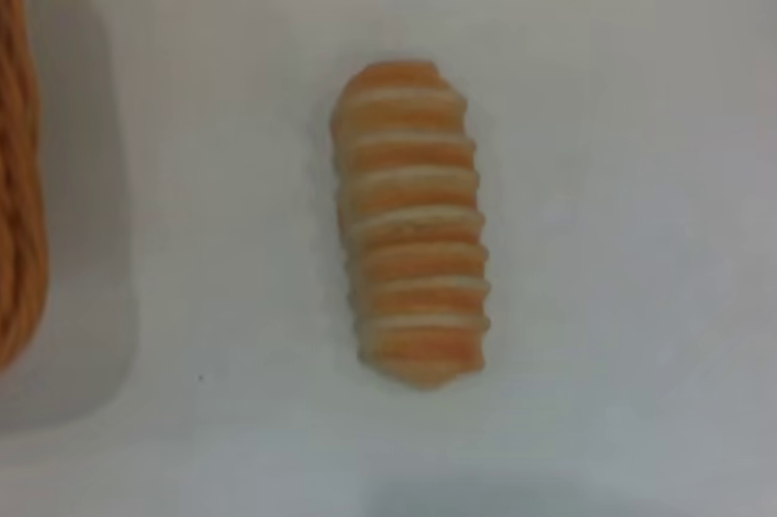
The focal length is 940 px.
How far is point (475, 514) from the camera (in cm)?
42.4
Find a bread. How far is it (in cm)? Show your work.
Pixel: (410, 217)
Opposite edges: (392, 61), (431, 387)
Size in the image = √((431 − 392)² + (387 − 61)²) = 328 px
Actual size ≈ 14.4 cm
Depth = focal length × actual size ÷ size in the image = 940 × 14.4 ÷ 328 = 41.3 cm
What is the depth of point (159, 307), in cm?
43.1
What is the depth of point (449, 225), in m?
0.40
